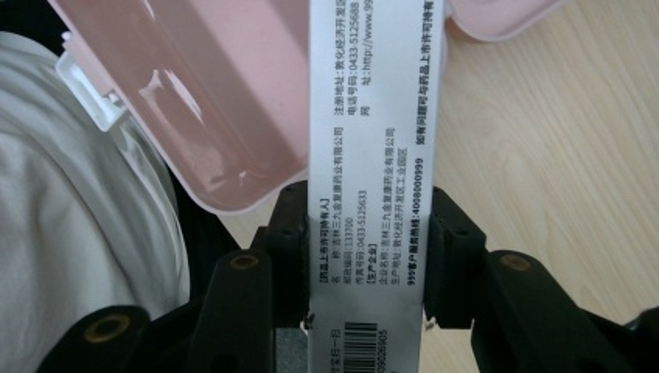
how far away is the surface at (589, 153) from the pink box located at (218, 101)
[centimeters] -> 33.8 cm or so.
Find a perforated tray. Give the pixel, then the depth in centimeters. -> I don't see a perforated tray.
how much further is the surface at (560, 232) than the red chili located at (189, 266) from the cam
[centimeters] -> I can't spot any red chili.
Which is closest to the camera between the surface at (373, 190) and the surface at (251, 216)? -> Looks like the surface at (373, 190).
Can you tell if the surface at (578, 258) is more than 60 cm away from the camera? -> No.
